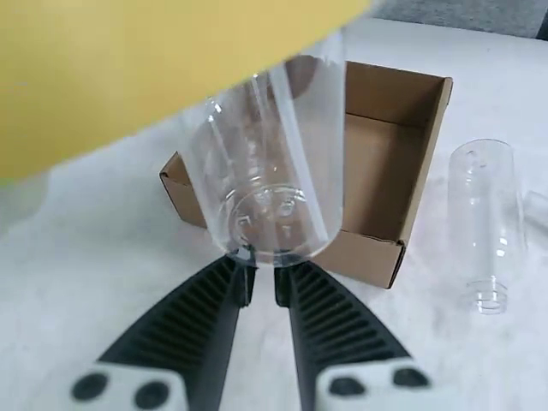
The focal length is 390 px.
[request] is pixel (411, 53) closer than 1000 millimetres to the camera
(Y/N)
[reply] Y
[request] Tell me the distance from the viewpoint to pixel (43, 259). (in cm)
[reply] The camera is 29.4 centimetres from pixel (43, 259).
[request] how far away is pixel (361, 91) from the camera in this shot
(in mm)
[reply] Looks like 357 millimetres.
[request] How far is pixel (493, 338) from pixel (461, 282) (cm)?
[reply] Best guess: 4.1 centimetres.
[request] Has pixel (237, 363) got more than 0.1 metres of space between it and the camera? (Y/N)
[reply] Y
